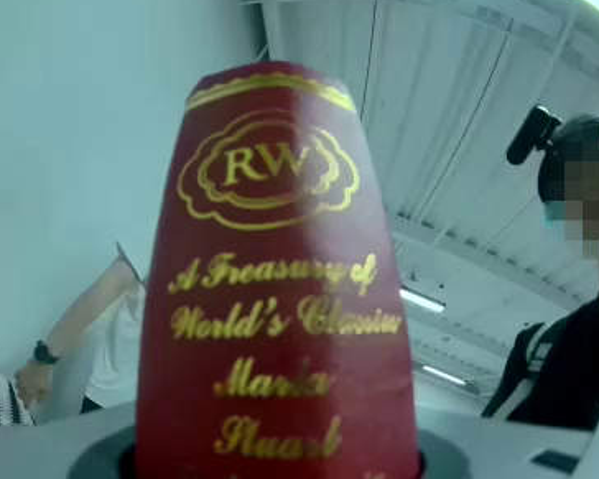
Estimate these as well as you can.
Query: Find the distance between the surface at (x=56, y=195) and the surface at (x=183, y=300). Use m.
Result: 0.933m
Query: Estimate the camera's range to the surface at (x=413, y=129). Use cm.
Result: 146.2cm
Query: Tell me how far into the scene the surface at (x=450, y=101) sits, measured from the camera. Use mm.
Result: 1224mm
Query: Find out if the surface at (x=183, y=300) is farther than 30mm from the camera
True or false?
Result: true
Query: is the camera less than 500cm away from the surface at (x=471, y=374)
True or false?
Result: true
